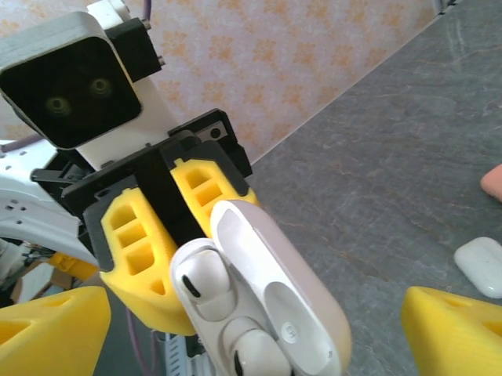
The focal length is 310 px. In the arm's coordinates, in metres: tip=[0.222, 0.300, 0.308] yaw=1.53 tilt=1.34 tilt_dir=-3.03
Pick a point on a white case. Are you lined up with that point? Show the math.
White case: pixel (281, 293)
Going straight down, the gripper lands at: (255, 300)
Gap right in the picture ≈ 0.011 m
Gap up in the picture ≈ -0.002 m
Picture right, in the arm's axes = (cos(yaw), sin(yaw)) = (cos(1.53), sin(1.53)) = (0.041, 0.999)
Picture up, in the arm's axes = (-sin(yaw), cos(yaw)) = (-0.999, 0.041)
Move = gap right × picture right + gap up × picture up = 0.011 × (0.041, 0.999) + (-0.002) × (-0.999, 0.041) = (0.002, 0.011) m
New position = tip + move = (0.222, 0.300) + (0.002, 0.011) = (0.224, 0.311) m
Distance to move = √(0.002² + 0.011²) = 0.011 m
Lined up (within 0.02 m)? 0.011 < 0.02, so yes
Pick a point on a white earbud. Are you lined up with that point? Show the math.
White earbud: pixel (202, 277)
Going straight down, the gripper lands at: (255, 300)
Gap right in the picture ≈ -0.010 m
Gap up in the picture ≈ 0.005 m
Picture right, in the arm's axes = (cos(yaw), sin(yaw)) = (cos(1.53), sin(1.53)) = (0.041, 0.999)
Picture up, in the arm's axes = (-sin(yaw), cos(yaw)) = (-0.999, 0.041)
Move = gap right × picture right + gap up × picture up = -0.010 × (0.041, 0.999) + 0.005 × (-0.999, 0.041) = (-0.005, -0.010) m
New position = tip + move = (0.222, 0.300) + (-0.005, -0.010) = (0.217, 0.290) m
Distance to move = √((-0.005)² + (-0.010)²) = 0.011 m
Lined up (within 0.02 m)? 0.011 < 0.02, so yes
